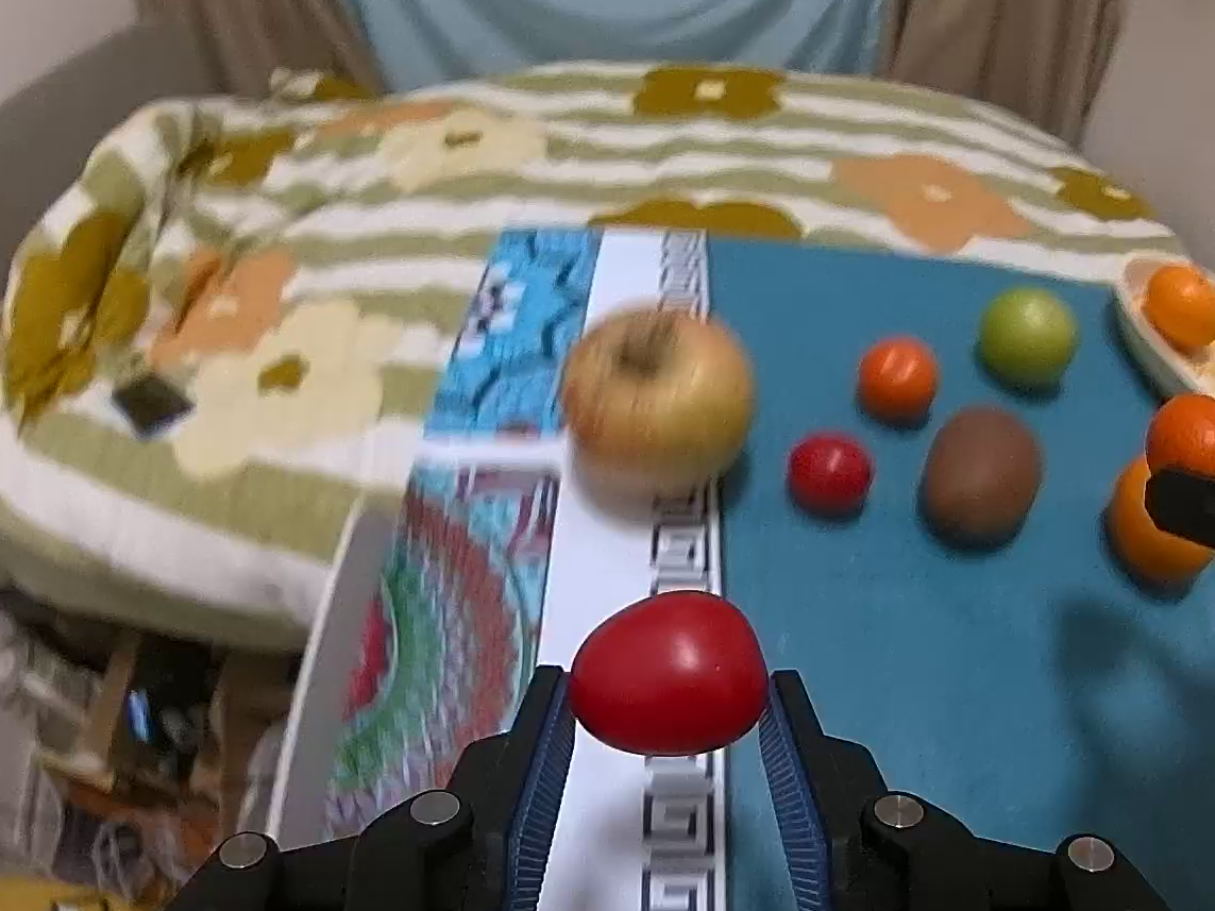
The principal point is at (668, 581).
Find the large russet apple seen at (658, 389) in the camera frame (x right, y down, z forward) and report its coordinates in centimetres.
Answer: (-0.3, -4.4, 21.7)
